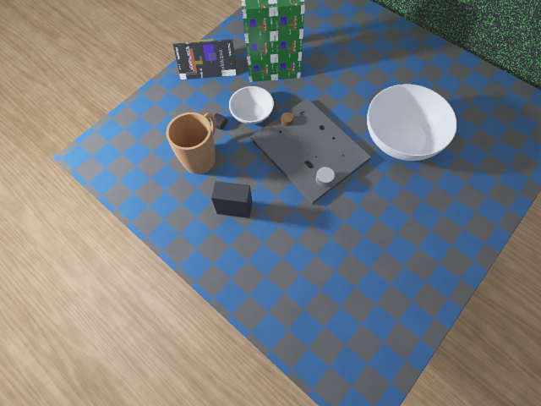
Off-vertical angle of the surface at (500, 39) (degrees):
0°
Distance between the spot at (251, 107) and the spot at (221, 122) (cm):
8.4 cm
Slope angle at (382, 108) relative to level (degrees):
54°
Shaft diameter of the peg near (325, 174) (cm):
3.6 cm
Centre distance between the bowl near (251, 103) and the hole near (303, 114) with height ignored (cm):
11.9 cm
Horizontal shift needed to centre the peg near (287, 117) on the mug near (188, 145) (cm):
21.4 cm
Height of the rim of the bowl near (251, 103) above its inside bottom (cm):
3.0 cm
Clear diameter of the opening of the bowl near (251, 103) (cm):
9.4 cm
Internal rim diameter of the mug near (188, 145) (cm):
7.8 cm
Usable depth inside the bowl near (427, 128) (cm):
6.6 cm
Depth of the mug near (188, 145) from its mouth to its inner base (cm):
10.4 cm
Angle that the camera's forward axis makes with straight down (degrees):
25°
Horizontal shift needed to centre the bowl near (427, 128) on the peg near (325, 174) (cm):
21.2 cm
